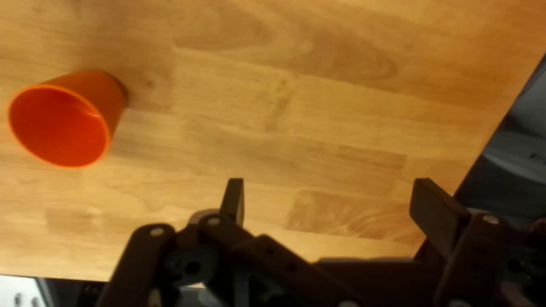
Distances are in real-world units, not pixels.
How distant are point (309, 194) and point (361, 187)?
0.234 feet

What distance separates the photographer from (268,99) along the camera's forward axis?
350 mm

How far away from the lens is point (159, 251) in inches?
3.75

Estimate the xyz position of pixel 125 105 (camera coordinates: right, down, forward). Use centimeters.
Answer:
(-15.9, -5.3, 33.4)

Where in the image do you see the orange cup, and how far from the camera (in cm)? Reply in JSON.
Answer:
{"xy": [102, 91], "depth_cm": 28.1}

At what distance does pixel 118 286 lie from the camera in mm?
81

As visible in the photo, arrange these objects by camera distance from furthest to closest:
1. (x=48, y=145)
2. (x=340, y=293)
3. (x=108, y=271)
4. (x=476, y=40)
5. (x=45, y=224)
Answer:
(x=108, y=271)
(x=45, y=224)
(x=476, y=40)
(x=48, y=145)
(x=340, y=293)

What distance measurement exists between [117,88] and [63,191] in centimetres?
17.2

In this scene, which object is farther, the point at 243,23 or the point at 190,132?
the point at 190,132

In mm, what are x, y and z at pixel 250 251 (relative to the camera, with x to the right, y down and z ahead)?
(-7, 28, 90)

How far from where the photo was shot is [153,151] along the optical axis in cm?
37.2

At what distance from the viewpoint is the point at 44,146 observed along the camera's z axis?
0.280m

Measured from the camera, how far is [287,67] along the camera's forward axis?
1.094ft

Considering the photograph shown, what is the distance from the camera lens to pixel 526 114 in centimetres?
66.2

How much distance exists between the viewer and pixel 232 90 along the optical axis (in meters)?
0.341

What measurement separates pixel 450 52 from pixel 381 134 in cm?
11.4

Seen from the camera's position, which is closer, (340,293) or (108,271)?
(340,293)

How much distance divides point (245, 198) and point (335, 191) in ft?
0.399
